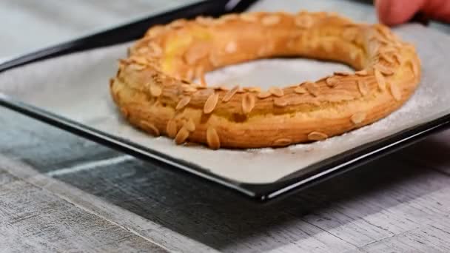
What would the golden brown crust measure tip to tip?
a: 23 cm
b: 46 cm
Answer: a
